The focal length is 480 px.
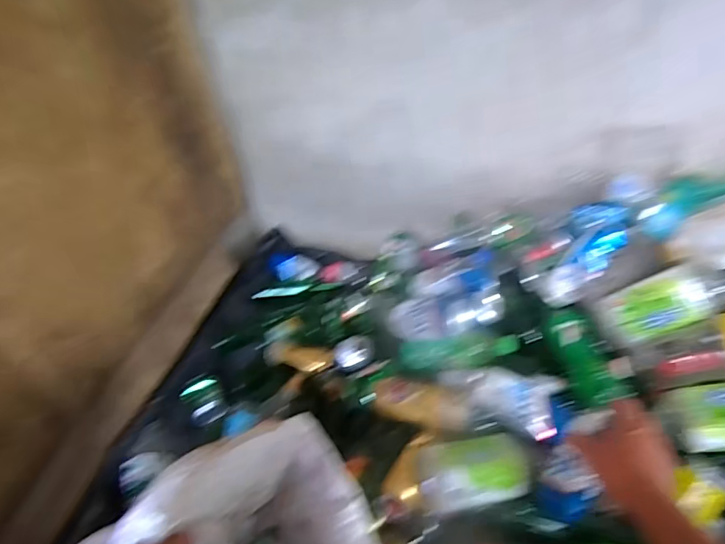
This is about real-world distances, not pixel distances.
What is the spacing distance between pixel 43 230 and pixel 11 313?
0.519 ft

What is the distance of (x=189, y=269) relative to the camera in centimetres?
125.0

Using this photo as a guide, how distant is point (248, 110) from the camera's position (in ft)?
4.418

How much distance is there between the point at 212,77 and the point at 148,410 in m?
0.849

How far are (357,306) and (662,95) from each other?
86.6 centimetres

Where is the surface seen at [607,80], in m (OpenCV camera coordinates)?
(0.581, -0.454, 1.149)

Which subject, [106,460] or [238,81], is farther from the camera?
[238,81]

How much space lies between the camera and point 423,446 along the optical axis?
749 mm

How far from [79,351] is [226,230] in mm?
538

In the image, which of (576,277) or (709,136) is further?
(709,136)

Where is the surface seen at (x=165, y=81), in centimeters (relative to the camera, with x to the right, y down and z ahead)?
(-46.0, -44.4, 113.3)

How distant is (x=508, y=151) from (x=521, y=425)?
804mm

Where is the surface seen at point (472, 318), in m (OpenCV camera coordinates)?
(0.198, 0.084, 0.875)

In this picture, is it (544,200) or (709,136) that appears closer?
(709,136)

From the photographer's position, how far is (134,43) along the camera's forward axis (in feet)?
3.362

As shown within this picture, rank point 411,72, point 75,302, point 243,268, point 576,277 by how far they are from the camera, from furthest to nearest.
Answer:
point 243,268
point 411,72
point 75,302
point 576,277

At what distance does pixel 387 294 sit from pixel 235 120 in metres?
0.648

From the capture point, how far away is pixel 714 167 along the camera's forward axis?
108.8 centimetres

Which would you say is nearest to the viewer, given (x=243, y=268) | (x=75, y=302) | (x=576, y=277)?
(x=576, y=277)

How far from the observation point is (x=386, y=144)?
4.590 feet

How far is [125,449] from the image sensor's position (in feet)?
3.498

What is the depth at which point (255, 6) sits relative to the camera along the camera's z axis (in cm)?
120.0

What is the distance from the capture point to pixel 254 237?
1.479 metres
